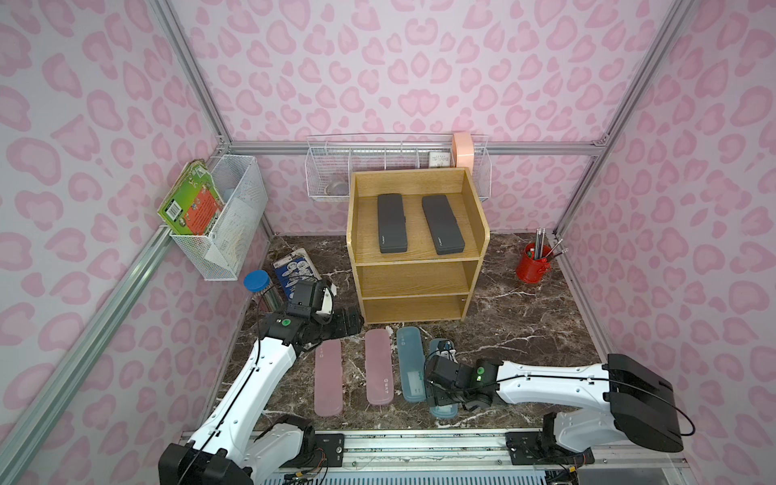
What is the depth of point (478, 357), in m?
0.906
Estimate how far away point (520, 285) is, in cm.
107.0
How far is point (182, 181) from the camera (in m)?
0.691
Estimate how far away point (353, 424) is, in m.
0.793
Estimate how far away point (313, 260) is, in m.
1.147
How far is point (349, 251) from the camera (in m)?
0.691
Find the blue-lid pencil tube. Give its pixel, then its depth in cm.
(266, 298), 87.5 cm
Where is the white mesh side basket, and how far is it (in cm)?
(220, 254), 73.6 cm
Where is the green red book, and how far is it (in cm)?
(192, 204), 73.3 cm
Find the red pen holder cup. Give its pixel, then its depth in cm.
(533, 264), 102.7 cm
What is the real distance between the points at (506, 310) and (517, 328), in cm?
6.9
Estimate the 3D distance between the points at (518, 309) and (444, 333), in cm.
26.9
